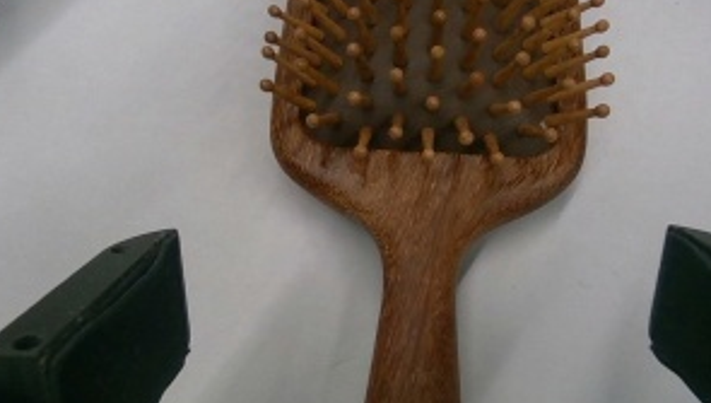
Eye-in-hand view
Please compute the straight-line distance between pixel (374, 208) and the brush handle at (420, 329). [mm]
Somewhere around 31 millimeters.

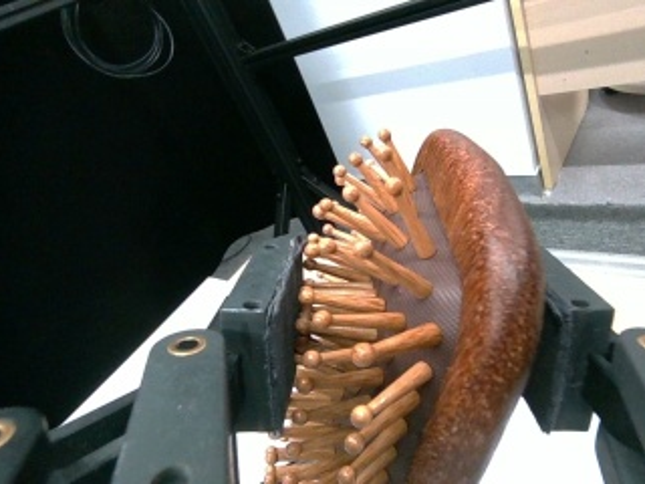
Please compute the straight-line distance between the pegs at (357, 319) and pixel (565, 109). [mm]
Somewhere around 1593 millimeters.

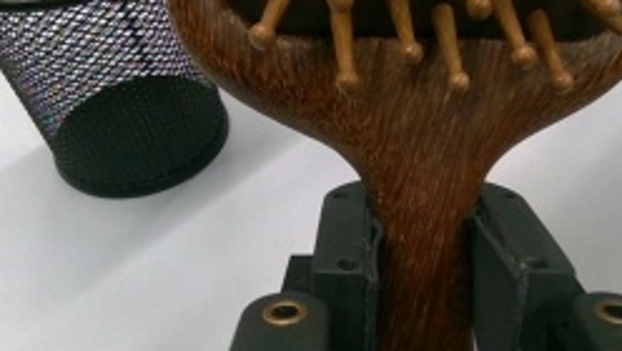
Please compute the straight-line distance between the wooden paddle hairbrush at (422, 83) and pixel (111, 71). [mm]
Somewhere around 153 millimeters.

